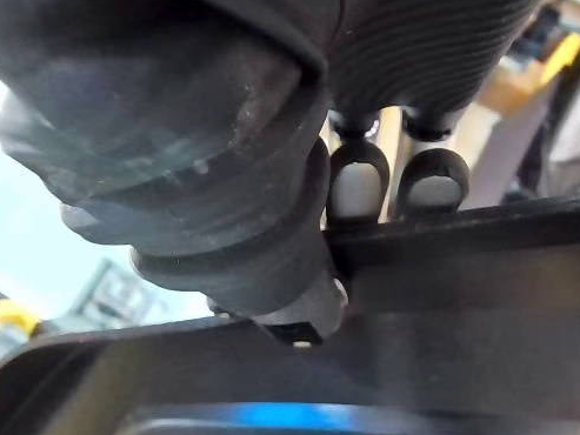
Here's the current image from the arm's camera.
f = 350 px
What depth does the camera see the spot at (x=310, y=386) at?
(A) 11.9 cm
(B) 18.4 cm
A
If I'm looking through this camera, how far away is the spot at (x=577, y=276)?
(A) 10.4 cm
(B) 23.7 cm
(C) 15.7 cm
A
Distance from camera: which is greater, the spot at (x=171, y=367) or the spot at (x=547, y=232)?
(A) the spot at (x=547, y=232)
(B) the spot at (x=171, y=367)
B
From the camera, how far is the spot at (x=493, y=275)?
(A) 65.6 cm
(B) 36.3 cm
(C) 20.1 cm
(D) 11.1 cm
D
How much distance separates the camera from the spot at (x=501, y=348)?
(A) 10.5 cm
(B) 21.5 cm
A
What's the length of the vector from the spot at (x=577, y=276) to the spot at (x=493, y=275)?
2.3 cm
